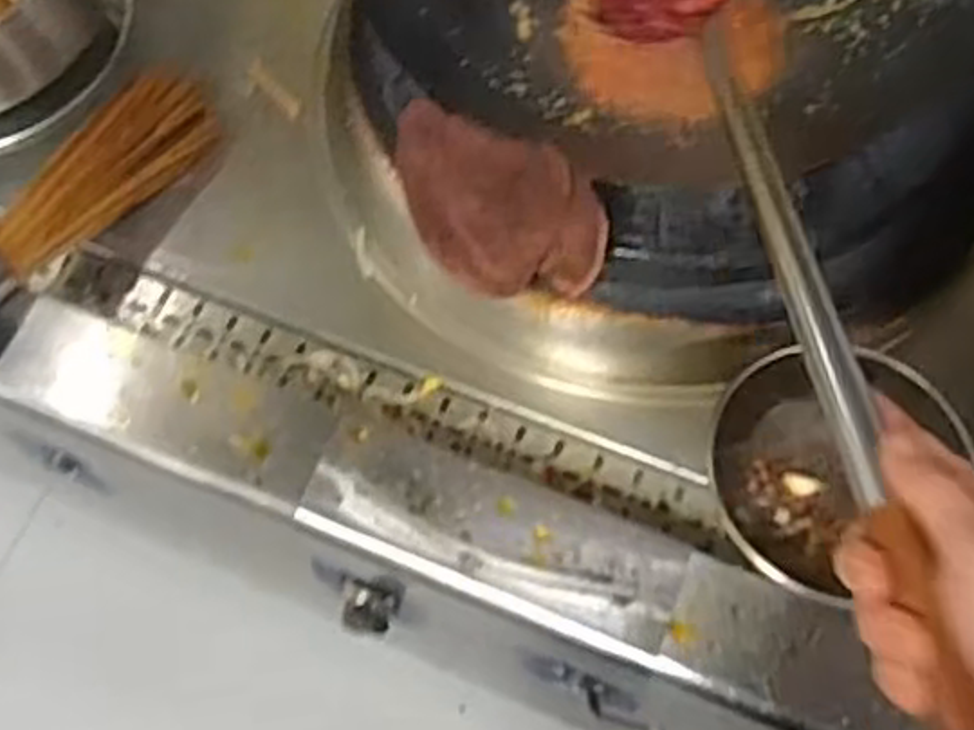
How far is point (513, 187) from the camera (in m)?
0.728
